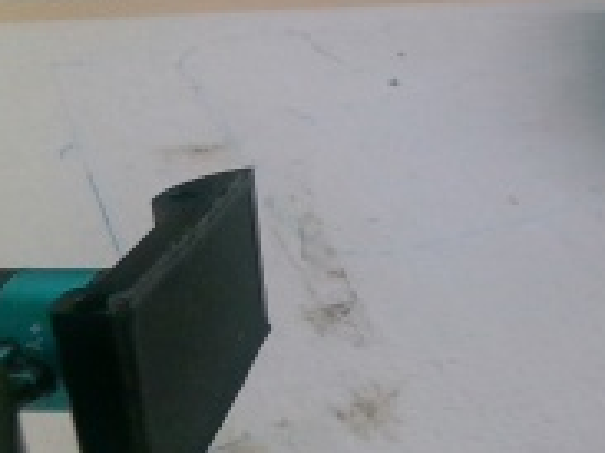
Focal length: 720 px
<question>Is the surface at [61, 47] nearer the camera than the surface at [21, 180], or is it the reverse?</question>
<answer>The closer one is the surface at [21, 180].</answer>
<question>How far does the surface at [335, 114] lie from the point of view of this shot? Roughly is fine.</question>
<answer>About 32 centimeters from the camera.</answer>
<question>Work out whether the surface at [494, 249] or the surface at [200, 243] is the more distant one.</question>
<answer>Looks like the surface at [494, 249].</answer>
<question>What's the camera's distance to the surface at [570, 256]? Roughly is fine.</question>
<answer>Approximately 25 centimeters.</answer>
